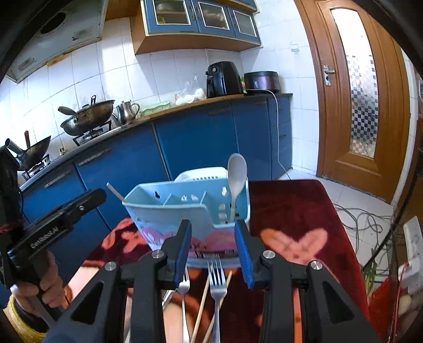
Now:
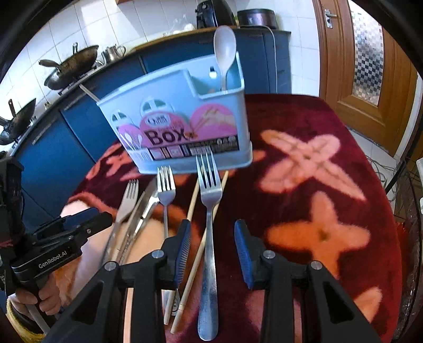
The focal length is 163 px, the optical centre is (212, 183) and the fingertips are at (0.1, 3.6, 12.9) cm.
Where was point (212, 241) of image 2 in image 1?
[218, 323]
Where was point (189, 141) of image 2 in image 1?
[202, 250]
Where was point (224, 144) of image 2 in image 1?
[230, 253]
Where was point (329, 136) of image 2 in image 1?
[319, 230]
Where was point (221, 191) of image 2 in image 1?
[225, 289]
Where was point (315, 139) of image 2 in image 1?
[305, 236]
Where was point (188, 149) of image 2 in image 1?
[201, 254]
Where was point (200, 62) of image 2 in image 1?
[214, 181]
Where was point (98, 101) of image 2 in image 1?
[123, 203]
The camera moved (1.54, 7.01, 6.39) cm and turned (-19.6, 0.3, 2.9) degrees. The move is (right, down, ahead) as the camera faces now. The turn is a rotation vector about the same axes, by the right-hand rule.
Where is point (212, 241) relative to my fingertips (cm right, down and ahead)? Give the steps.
In image 1: (218, 323)
Lens distortion: too large to triangulate
Estimated depth ≈ 14.8 cm
Right of the camera ≈ 0.1 cm
Down from the camera ≈ 5.6 cm
Offset = (right, down, depth) - fingertips = (0.1, 5.6, 14.8) - (0.1, 3.6, 12.9) = (0.0, 2.0, 1.9) cm
Between the fingers? no
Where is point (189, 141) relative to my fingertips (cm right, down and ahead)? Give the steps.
In image 1: (202, 250)
Lens distortion: too large to triangulate
Estimated depth ≈ 19.0 cm
Right of the camera ≈ -2.8 cm
Down from the camera ≈ -5.1 cm
Offset = (right, down, depth) - fingertips = (-2.8, -5.1, 19.0) - (0.1, 3.6, 12.9) = (-2.9, -8.7, 6.1) cm
Between the fingers? no
